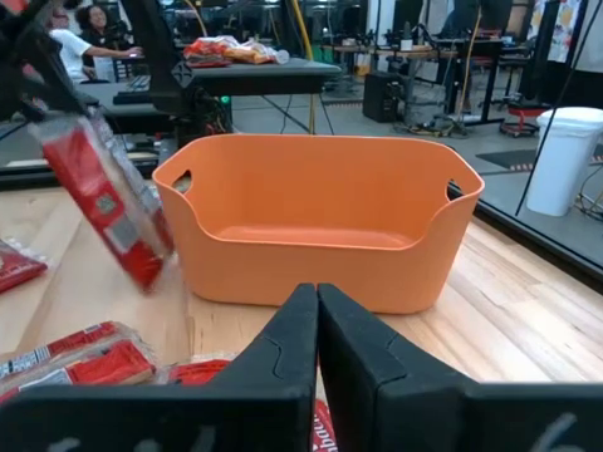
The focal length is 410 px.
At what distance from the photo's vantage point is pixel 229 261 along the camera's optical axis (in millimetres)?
343

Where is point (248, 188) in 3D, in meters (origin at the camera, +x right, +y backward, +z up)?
(-0.066, -0.498, 0.046)

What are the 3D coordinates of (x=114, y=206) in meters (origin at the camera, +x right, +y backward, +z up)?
(-0.172, -0.365, 0.018)

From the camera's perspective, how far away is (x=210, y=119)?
2.273ft

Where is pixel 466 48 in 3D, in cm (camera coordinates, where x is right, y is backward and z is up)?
(141.4, -354.1, 152.7)

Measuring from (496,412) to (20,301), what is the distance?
451 mm

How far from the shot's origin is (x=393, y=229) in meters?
0.49

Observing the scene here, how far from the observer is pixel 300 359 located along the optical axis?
0.06 metres

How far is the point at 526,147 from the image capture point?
142.28 inches

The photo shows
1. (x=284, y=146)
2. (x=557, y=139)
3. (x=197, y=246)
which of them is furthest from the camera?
(x=557, y=139)

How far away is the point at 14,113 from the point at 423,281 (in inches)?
15.33

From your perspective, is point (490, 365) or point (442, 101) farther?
point (442, 101)

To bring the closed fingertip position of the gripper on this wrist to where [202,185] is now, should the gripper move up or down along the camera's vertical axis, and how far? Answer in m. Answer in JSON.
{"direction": "up", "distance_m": 0.065}

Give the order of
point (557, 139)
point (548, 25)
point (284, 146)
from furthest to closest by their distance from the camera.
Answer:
point (548, 25), point (557, 139), point (284, 146)

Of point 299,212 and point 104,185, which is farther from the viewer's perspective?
point 299,212

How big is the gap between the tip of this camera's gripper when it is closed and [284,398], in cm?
7.6

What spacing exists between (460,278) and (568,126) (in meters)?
2.36

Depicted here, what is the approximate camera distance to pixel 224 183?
1.586ft

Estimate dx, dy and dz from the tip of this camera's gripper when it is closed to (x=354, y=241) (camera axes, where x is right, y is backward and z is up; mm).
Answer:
(57, -373, 0)

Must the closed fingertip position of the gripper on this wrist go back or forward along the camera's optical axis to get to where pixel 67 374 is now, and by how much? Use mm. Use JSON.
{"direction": "forward", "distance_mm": 158}

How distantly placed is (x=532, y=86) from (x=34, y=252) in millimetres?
4150

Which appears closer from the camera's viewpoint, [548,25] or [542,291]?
[542,291]

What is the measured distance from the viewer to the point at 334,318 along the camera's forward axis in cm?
8.3

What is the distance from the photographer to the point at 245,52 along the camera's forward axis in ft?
3.37

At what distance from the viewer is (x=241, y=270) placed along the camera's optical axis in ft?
1.14

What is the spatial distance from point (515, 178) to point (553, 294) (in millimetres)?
2881

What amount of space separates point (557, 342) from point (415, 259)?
0.14 m
